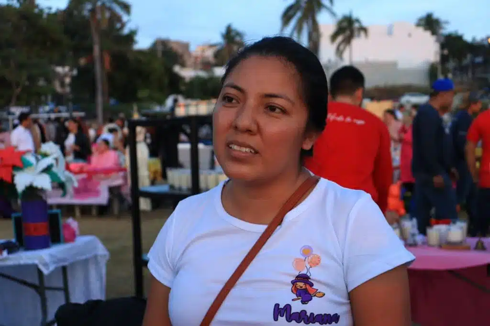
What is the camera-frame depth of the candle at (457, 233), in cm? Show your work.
Edge pixels: (454, 224), (454, 243)
Actual size across the line of sight ≈ 11.8 cm
Size in the image = 243 − 224 = 19 px
Focal length ≈ 620 px
Distance = focal length × actual size / size in the image = 620 × 11.8 / 19 = 385.1 cm
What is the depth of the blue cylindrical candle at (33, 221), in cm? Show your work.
Edge pixels: (33, 198), (37, 249)
Actual size across the line of sight ≈ 35.5 cm
Size in the image = √((37 − 33)² + (249 − 198)²) = 51 px
Distance = focal length × actual size / size in the image = 620 × 35.5 / 51 = 431.6 cm
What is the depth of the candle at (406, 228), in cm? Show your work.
Edge pixels: (406, 219), (406, 238)
Actual size across the line of sight ≈ 12.5 cm
Size in the image = 238 − 219 = 19 px
Distance = focal length × actual size / size in the image = 620 × 12.5 / 19 = 407.9 cm
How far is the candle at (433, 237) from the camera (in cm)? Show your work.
Edge pixels: (432, 226), (433, 246)
Actual size across the line of sight ≈ 12.2 cm
Size in the image = √((433 − 432)² + (246 − 226)²) = 20 px
Distance = focal length × actual size / size in the image = 620 × 12.2 / 20 = 378.2 cm
